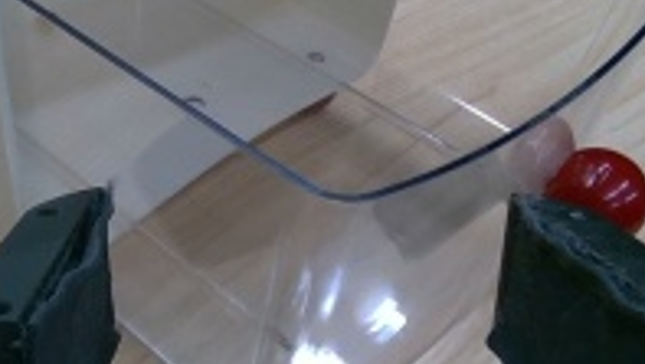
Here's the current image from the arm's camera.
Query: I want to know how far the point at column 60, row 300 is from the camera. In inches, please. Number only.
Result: 2.9
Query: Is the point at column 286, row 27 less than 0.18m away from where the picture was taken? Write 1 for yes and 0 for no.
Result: 0
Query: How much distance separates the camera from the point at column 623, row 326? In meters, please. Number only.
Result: 0.078
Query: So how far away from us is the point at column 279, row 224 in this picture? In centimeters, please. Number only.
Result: 9.5
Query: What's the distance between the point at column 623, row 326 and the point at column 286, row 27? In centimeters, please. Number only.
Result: 19.6
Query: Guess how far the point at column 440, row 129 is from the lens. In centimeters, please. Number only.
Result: 22.9
